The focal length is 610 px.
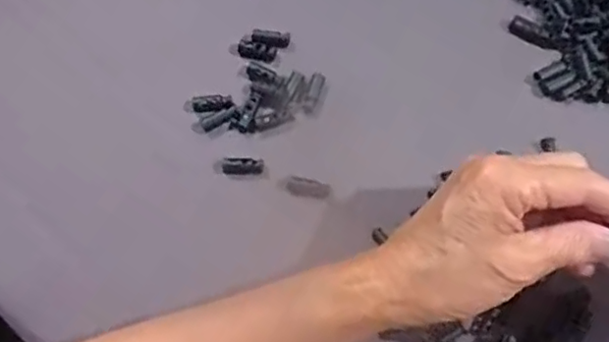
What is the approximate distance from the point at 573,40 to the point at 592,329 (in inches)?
7.07

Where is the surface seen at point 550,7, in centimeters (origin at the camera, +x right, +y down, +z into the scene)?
(15.8, -10.5, 39.8)

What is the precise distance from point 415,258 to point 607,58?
0.207m

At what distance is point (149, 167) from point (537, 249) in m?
0.354

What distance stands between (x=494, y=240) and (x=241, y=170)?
160mm

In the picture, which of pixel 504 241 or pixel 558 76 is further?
pixel 558 76

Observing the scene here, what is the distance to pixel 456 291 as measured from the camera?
27.4cm

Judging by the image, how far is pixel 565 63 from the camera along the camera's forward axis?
1.273ft

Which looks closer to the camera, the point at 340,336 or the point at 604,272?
the point at 340,336

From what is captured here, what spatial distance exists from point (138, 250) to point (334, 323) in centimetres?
31.4

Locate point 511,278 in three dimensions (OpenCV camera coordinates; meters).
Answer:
(0.094, 0.049, 0.275)

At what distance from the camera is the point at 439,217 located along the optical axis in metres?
0.282

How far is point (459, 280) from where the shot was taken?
0.274 metres

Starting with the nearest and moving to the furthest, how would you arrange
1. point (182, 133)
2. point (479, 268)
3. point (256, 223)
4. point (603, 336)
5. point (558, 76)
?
point (479, 268) → point (603, 336) → point (558, 76) → point (182, 133) → point (256, 223)

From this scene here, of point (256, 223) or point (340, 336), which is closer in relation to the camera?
point (340, 336)

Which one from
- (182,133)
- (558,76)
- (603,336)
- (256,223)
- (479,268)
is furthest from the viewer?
(256,223)

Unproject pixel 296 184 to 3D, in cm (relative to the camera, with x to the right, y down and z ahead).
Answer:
(-0.5, 0.8, 36.8)

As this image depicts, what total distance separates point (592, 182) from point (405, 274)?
9.5cm

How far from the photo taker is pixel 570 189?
27.7 centimetres

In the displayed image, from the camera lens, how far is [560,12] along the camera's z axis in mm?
395

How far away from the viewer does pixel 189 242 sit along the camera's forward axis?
0.585 m

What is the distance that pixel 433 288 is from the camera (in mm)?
274

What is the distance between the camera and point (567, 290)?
0.335 metres
